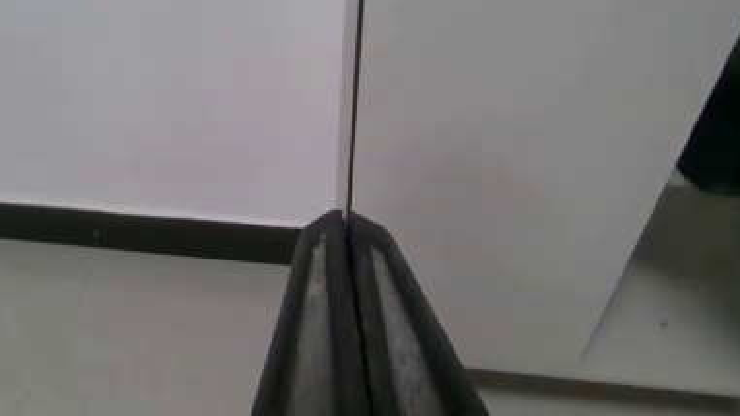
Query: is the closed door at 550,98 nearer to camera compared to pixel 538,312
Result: Yes
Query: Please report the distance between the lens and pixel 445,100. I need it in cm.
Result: About 46.0cm
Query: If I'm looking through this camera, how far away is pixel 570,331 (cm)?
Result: About 61.3cm
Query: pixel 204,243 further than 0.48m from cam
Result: Yes
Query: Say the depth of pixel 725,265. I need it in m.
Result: About 0.784m
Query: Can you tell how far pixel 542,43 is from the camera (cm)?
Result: About 43.5cm
